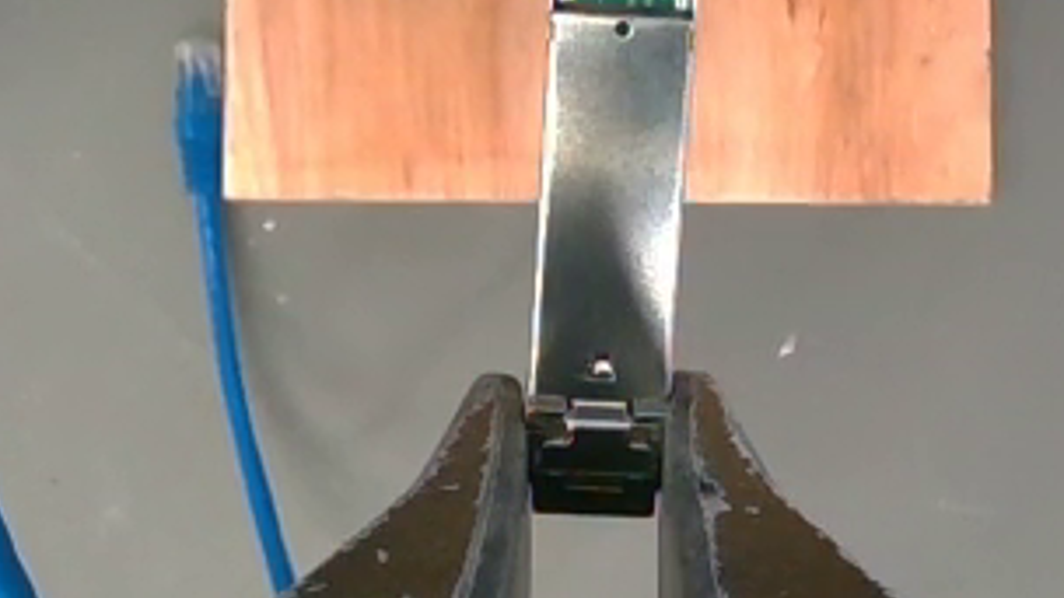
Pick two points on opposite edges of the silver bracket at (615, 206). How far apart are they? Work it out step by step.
True span ≈ 1.3 cm
Opposite edges: (540, 202), (679, 210)
Apparent span = sqrt((679 - 540)^2 + (210 - 202)^2) = 139 px
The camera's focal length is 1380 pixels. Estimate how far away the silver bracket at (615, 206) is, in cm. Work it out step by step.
Depth = focal length * true span / apparent span = 1380 * 1.3 / 139 = 12.9 cm
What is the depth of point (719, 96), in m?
0.399
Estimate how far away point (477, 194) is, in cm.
39.2
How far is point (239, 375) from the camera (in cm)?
39.2
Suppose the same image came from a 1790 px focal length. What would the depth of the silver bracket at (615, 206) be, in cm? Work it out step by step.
Depth = focal length * true span / apparent span = 1790 * 1.3 / 139 = 16.7 cm
